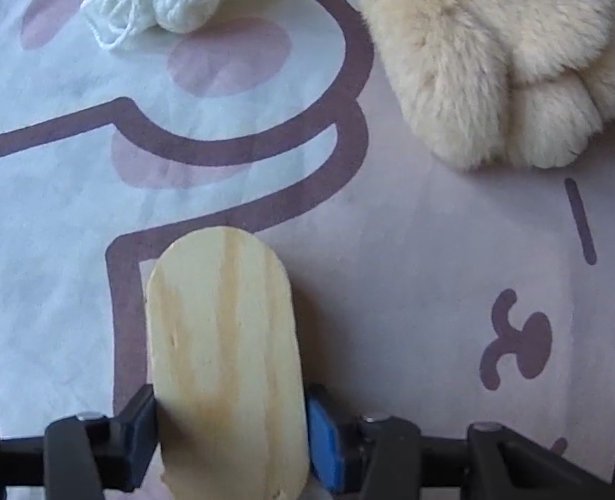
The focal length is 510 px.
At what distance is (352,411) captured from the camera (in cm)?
16.9

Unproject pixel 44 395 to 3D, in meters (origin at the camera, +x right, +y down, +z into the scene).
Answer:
(-0.094, 0.053, 0.162)

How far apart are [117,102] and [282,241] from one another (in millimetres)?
91

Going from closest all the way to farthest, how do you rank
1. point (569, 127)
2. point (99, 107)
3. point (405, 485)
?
point (405, 485) → point (569, 127) → point (99, 107)

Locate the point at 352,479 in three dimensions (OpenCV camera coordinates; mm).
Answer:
(10, 47, 98)

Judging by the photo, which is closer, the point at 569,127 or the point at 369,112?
the point at 569,127

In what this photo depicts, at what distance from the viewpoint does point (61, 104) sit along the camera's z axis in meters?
0.193

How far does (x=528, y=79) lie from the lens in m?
0.164

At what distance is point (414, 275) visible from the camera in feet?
0.597

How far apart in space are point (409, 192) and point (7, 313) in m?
0.160

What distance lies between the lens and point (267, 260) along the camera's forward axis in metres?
0.140

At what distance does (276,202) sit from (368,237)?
3.6 centimetres

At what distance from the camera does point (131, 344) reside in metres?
0.169

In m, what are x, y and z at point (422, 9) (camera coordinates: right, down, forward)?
(0.042, -0.083, 0.162)

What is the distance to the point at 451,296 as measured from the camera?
0.181m

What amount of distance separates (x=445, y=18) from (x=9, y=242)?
18.2 cm

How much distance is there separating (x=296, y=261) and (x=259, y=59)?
88 mm

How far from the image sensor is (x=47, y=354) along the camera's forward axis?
0.166 metres

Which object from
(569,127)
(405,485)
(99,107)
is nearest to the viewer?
(405,485)

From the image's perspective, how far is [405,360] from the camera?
0.571ft

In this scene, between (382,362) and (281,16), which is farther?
(281,16)

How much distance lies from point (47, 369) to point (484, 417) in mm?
159
